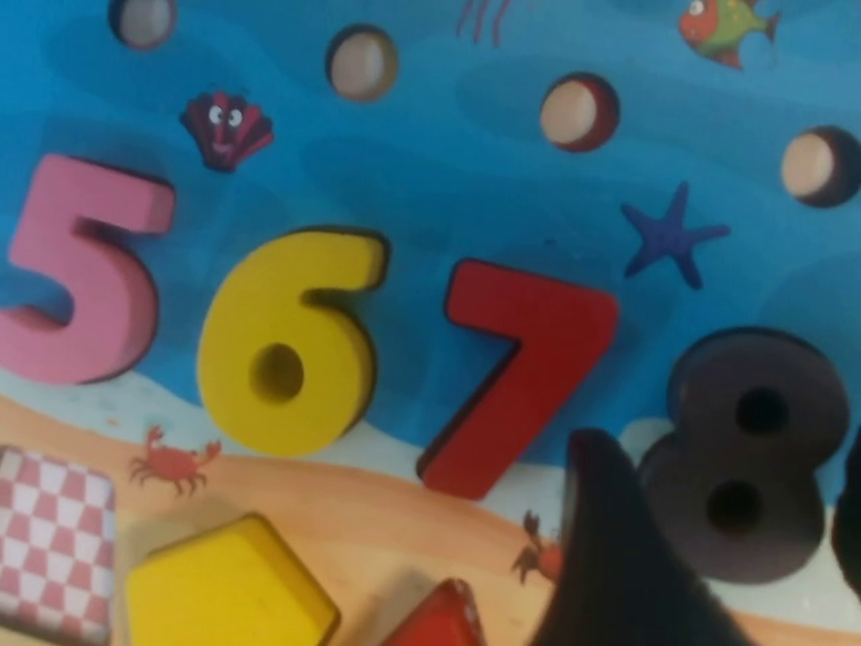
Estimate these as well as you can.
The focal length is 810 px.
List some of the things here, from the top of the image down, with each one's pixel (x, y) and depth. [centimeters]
blue puzzle board: [455, 163], 13.5 cm
pink number five: [112, 325], 13.8 cm
red number seven: [561, 330], 12.8 cm
yellow number six: [281, 370], 14.0 cm
checkered block: [58, 518], 15.4 cm
yellow pentagon block: [238, 583], 14.0 cm

